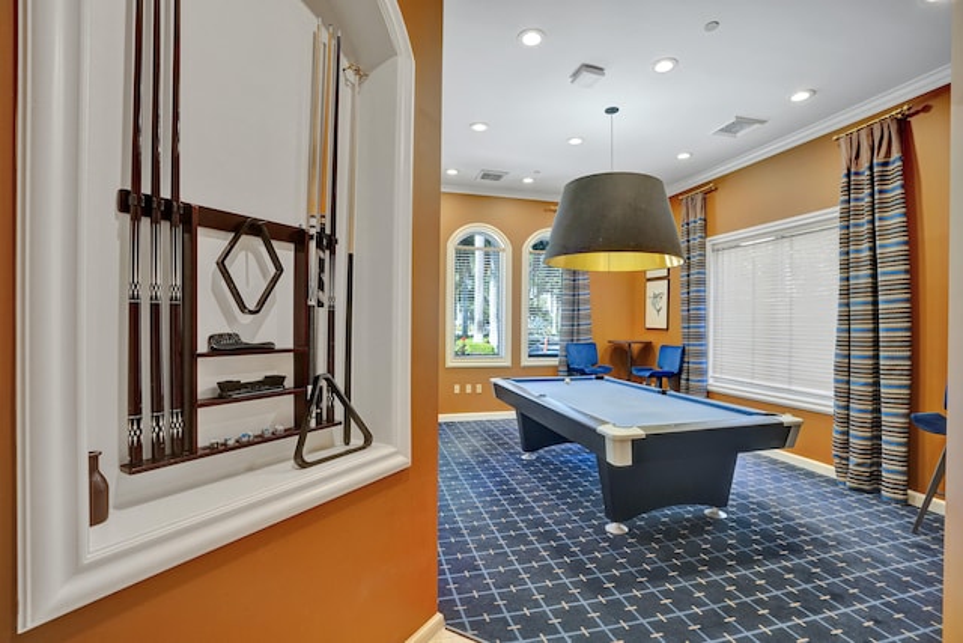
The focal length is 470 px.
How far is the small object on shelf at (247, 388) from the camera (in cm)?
144.1
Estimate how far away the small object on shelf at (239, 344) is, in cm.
137.9
